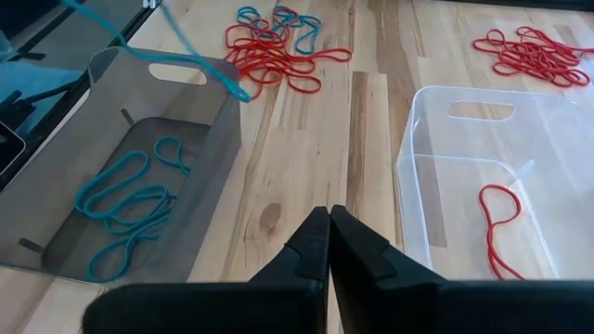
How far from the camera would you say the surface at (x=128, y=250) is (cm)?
The camera is 24.1cm from the surface at (x=128, y=250).
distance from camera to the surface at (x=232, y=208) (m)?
0.269m from the camera.
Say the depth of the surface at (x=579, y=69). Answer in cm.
About 40.4cm from the camera.
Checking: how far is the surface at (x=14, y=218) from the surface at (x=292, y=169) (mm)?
Around 217mm, point to point.
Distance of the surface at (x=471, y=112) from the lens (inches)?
About 13.8in.
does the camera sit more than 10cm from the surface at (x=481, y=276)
Yes
